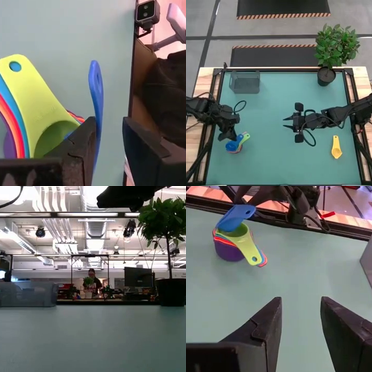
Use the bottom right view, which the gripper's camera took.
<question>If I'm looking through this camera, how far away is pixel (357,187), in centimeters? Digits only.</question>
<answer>326.0</answer>
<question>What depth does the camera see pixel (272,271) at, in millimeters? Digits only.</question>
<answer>407</answer>
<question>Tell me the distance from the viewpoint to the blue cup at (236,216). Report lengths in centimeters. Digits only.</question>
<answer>32.1</answer>
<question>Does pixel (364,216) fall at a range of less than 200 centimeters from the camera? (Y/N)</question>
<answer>N</answer>
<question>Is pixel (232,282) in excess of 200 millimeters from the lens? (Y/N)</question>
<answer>Y</answer>
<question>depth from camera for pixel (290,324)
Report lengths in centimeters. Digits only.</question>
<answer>32.4</answer>
